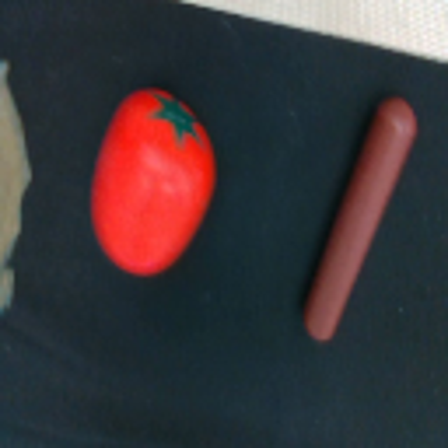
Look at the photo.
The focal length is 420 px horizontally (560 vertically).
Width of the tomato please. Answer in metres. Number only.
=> 0.05
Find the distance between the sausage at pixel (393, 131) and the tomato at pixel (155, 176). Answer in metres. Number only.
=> 0.11
